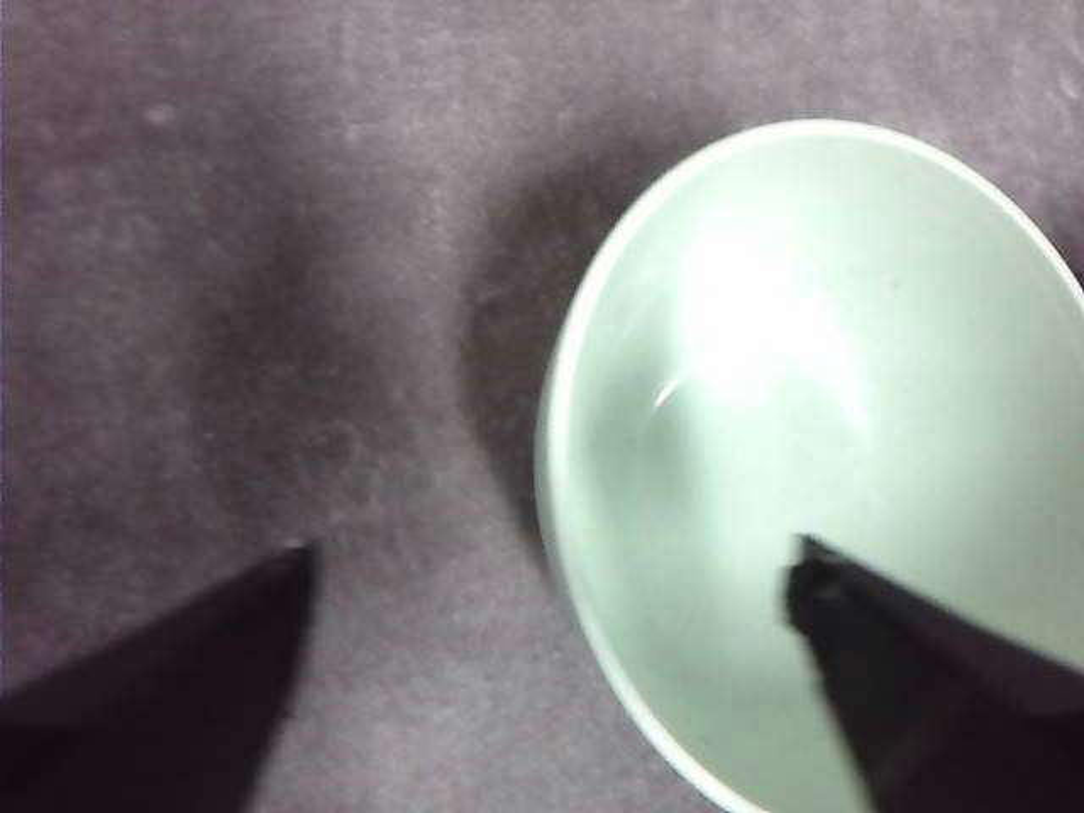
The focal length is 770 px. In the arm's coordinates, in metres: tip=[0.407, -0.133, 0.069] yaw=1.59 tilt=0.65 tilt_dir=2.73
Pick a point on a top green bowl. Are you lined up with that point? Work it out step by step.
Top green bowl: pixel (822, 337)
Going straight down, the gripper lands at: (554, 592)
Gap right in the picture ≈ 0.084 m
Gap up in the picture ≈ 0.063 m
Picture right, in the arm's axes = (cos(yaw), sin(yaw)) = (cos(1.59), sin(1.59)) = (-0.019, 1.000)
Picture up, in the arm's axes = (-sin(yaw), cos(yaw)) = (-1.000, -0.019)
Move = gap right × picture right + gap up × picture up = 0.084 × (-0.019, 1.000) + 0.063 × (-1.000, -0.019) = (-0.065, 0.083) m
Goal = tip + move = (0.407, -0.133) + (-0.065, 0.083) = (0.342, -0.050) m
Distance to move = √((-0.065)² + 0.083²) = 0.105 m
Lined up (within 0.02 m)? 0.105 ≥ 0.02, so no
